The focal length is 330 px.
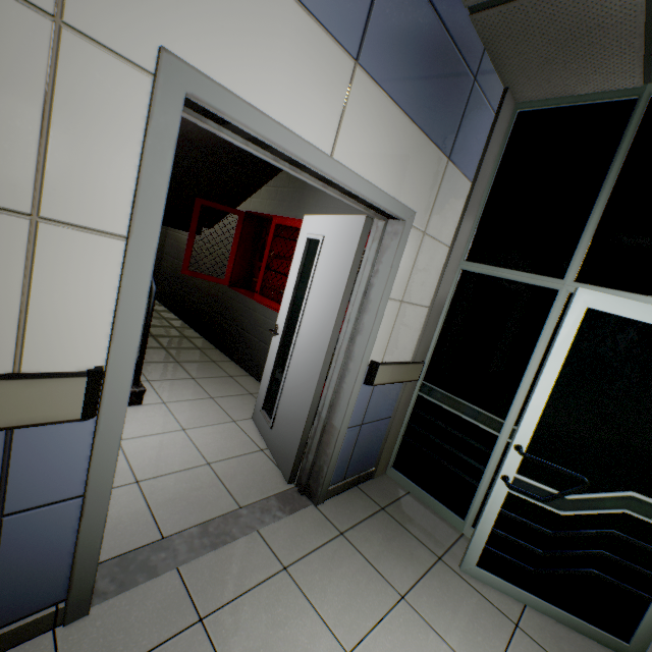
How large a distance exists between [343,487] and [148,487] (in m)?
1.42

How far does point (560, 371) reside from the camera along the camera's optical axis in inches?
75.7

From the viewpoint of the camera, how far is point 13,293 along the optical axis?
3.08 ft

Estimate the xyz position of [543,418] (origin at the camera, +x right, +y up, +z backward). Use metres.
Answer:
(1.32, -0.56, -1.97)

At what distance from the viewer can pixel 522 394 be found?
236cm

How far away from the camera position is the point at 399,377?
262cm

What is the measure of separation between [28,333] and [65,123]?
2.03ft

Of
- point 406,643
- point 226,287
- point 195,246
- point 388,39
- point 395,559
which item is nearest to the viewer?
point 388,39

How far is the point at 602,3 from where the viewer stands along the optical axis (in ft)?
5.24

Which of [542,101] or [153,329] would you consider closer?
[542,101]

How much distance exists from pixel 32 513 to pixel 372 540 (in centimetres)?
192

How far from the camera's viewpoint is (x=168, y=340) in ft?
16.0

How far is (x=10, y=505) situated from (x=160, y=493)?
1137 millimetres

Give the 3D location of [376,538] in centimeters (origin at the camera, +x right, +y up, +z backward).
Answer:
(35, -148, -228)

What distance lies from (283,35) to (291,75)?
12cm

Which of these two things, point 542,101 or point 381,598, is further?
point 542,101

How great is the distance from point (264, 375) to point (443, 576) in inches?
82.7

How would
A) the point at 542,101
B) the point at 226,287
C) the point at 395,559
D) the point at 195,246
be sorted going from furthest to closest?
1. the point at 195,246
2. the point at 226,287
3. the point at 542,101
4. the point at 395,559

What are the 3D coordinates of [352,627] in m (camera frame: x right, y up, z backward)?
(0.14, -1.53, -1.66)

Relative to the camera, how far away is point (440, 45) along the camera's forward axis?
5.90 feet

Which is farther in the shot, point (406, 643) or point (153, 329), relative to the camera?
point (153, 329)

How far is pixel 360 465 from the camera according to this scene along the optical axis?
2.74m

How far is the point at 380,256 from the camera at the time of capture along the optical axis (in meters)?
2.15
